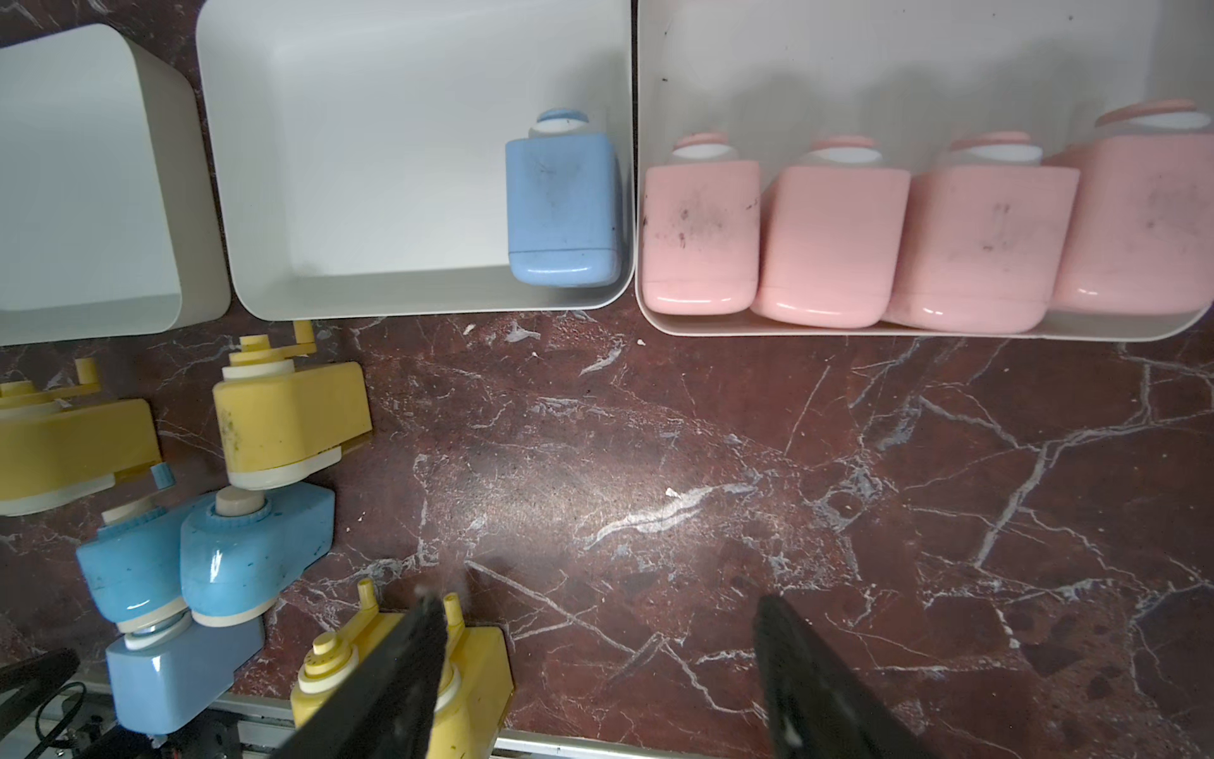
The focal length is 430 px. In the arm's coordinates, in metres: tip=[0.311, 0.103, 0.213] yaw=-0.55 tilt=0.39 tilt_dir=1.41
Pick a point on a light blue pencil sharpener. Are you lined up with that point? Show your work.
Light blue pencil sharpener: at (563, 167)
Spot straight below the gripper: (645, 420)
Gap right in the picture ~ -0.036 m
Gap up in the picture ~ 0.129 m
Picture right, in the arm's axes = (cos(yaw), sin(yaw)) = (cos(-0.55), sin(-0.55)) = (0.853, -0.523)
Picture up, in the arm's axes = (-sin(yaw), cos(yaw)) = (0.523, 0.853)
Move = gap right * picture right + gap up * picture up = -0.036 * (0.853, -0.523) + 0.129 * (0.523, 0.853) = (0.037, 0.129) m
New position = tip + move = (0.311, 0.103) + (0.037, 0.129) = (0.348, 0.232) m
Distance to move = sqrt(0.037**2 + 0.129**2) = 0.134 m
Lined up (within 0.02 m)? 0.134 >= 0.02, so no
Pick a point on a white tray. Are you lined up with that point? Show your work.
White tray: at (778, 72)
Spot straight below the gripper: (645, 420)
Gap right in the picture ~ 0.074 m
Gap up in the picture ~ 0.197 m
Picture right, in the arm's axes = (cos(yaw), sin(yaw)) = (cos(-0.55), sin(-0.55)) = (0.853, -0.523)
Picture up, in the arm's axes = (-sin(yaw), cos(yaw)) = (0.523, 0.853)
Move = gap right * picture right + gap up * picture up = 0.074 * (0.853, -0.523) + 0.197 * (0.523, 0.853) = (0.166, 0.129) m
New position = tip + move = (0.311, 0.103) + (0.166, 0.129) = (0.477, 0.232) m
Distance to move = sqrt(0.166**2 + 0.129**2) = 0.210 m
Lined up (within 0.02 m)? 0.210 >= 0.02, so no
